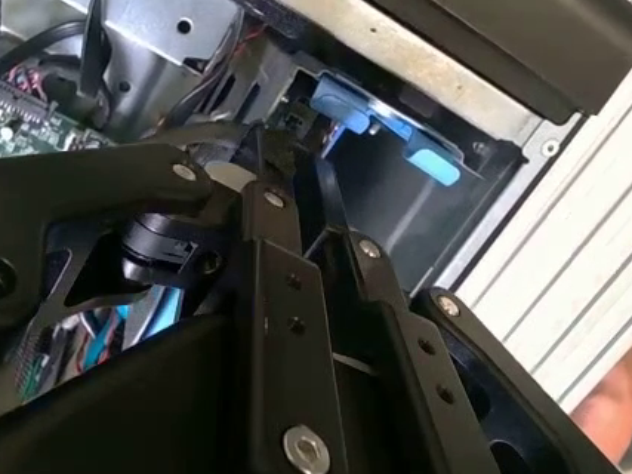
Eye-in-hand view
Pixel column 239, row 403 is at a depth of 70 mm.
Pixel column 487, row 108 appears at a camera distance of 157 mm.
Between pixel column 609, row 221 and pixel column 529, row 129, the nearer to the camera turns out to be pixel column 529, row 129.
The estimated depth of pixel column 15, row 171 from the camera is 82 mm.
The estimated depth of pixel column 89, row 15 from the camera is 179 mm.
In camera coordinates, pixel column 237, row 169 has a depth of 130 mm.
